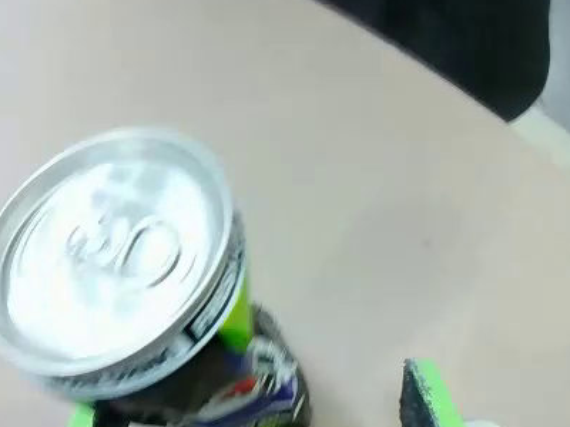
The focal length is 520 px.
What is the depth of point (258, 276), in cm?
23.3
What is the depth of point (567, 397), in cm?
18.4
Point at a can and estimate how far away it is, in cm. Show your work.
Pixel: (111, 292)
Opposite edges: (17, 367), (247, 277)
Size in the image = √((247 - 17)² + (367 - 277)²) = 247 px
True size ≈ 4.7 cm
Distance from the camera = focal length · true size / size in the image = 520 · 4.7 / 247 = 9.9 cm
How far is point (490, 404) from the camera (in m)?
0.189
